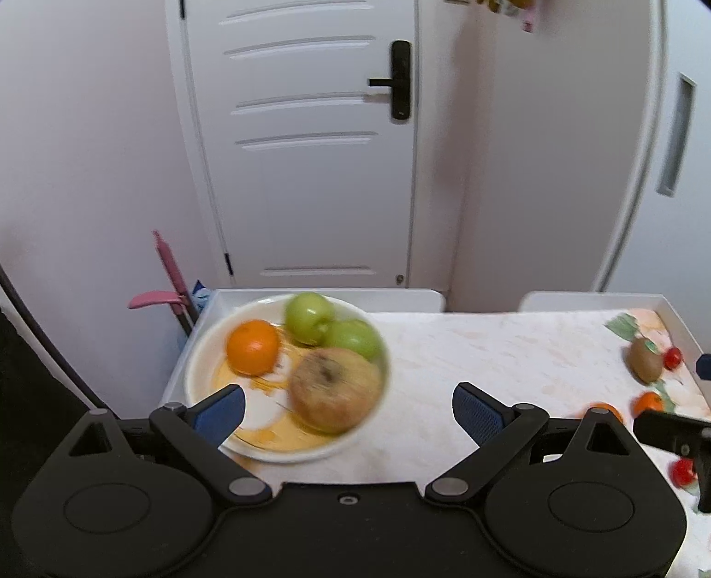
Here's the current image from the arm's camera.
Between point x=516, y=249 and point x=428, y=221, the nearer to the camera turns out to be point x=516, y=249.
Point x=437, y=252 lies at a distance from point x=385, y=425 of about 1150 millimetres.
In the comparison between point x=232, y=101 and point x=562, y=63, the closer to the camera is point x=562, y=63.
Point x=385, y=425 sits 292 millimetres from the camera.
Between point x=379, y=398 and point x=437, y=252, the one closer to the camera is point x=379, y=398.
